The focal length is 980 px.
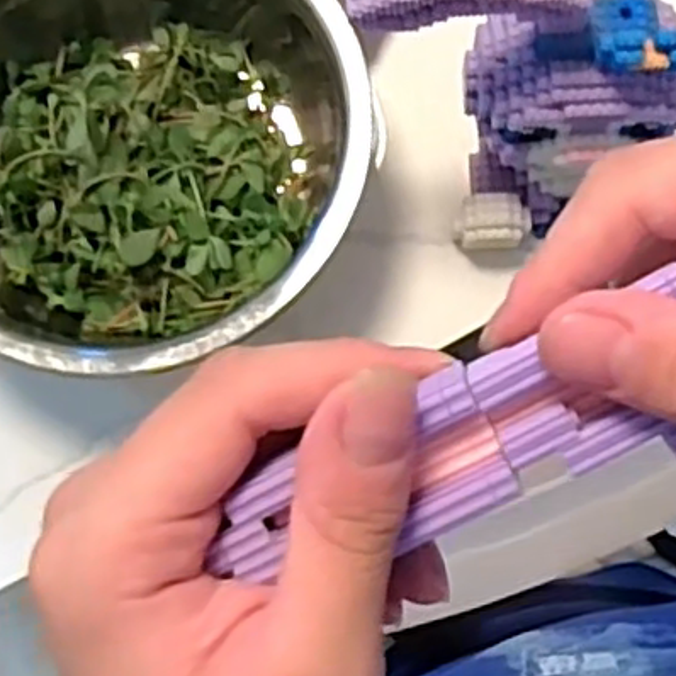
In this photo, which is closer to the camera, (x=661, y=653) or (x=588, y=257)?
(x=588, y=257)

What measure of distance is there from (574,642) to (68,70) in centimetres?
42.7

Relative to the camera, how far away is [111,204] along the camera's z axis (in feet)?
1.779

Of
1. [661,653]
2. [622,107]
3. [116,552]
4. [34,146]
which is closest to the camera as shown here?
[116,552]

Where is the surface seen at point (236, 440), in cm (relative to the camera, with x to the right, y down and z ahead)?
(-1.9, 1.9, 19.7)

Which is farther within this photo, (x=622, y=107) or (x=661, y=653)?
(x=622, y=107)

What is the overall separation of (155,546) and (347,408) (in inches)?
1.76

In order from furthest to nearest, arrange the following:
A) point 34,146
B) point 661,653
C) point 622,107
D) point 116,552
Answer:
point 34,146 > point 622,107 > point 661,653 > point 116,552

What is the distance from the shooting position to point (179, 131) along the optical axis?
0.575 m

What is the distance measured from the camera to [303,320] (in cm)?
58.4

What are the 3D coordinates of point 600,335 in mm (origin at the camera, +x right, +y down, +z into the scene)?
(48, -1, 180)

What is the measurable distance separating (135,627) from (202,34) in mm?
468

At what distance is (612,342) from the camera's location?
180 millimetres

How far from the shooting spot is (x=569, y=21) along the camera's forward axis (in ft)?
1.391

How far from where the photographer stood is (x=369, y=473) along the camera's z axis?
186 millimetres

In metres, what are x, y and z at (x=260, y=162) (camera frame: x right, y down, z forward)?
(-0.045, -0.102, 0.565)

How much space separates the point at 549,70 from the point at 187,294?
0.769ft

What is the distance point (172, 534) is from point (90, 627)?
0.021m

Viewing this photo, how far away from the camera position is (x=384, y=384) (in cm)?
18.2

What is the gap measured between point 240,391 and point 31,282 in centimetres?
39.9

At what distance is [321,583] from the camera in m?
0.187

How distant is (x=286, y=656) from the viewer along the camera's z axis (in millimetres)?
187
